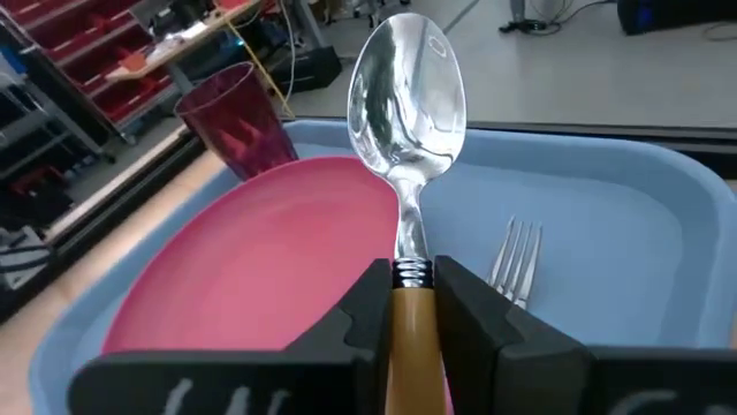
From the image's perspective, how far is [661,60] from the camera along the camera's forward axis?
67.89 inches

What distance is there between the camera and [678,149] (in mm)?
219

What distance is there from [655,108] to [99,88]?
3959mm

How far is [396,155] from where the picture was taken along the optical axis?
0.117 meters

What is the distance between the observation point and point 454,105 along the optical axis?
4.89 inches

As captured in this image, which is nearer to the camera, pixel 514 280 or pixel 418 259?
pixel 418 259

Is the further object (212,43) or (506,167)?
(212,43)

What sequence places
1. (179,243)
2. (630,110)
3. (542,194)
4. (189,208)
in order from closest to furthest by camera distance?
(542,194), (179,243), (189,208), (630,110)

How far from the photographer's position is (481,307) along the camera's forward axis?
0.242ft

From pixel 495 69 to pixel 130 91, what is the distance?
3.153 meters

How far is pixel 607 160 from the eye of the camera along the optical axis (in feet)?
0.779

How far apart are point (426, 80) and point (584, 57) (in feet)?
7.603

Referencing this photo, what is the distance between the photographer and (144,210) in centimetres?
48.8

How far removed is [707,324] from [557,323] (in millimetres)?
59

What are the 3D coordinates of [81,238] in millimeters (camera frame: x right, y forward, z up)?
(-363, 466, -35)

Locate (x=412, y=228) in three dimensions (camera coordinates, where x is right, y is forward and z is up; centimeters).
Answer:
(1.2, 10.5, -0.5)

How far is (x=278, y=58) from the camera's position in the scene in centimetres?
327.2

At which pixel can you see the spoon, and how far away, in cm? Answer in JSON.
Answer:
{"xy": [407, 127], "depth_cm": 11.8}
